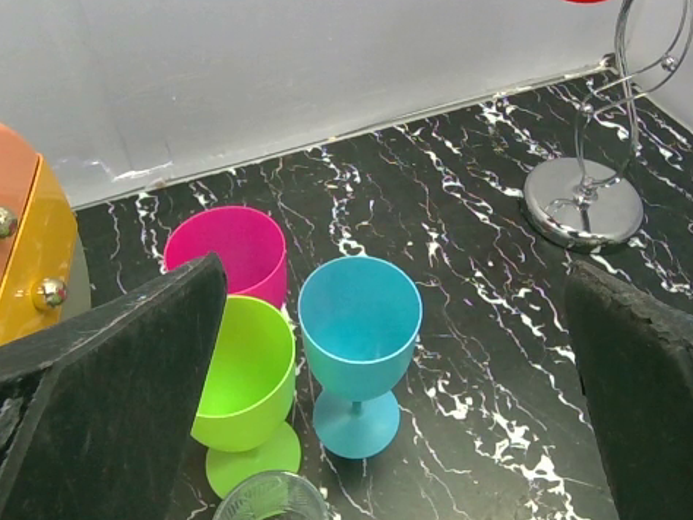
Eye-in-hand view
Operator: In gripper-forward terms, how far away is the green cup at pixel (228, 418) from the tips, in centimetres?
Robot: Close to 3.4 centimetres.
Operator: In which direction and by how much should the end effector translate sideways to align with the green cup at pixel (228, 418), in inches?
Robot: My estimate is 3.8 inches to the left.
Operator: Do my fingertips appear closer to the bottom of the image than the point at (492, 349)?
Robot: No.
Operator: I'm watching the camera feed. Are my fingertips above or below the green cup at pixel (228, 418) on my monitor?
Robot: The fingertips appear above the green cup at pixel (228, 418) in the image.
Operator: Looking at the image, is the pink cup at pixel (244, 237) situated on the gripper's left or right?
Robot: The pink cup at pixel (244, 237)? left.
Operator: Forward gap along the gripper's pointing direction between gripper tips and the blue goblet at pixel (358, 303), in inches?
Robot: 5.4 inches in the pointing direction.
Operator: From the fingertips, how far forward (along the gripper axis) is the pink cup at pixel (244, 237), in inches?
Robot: I'd say 7.2 inches.
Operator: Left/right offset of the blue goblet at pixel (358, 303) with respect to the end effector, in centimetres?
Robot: Roughly 2.9 centimetres to the left for the blue goblet at pixel (358, 303).
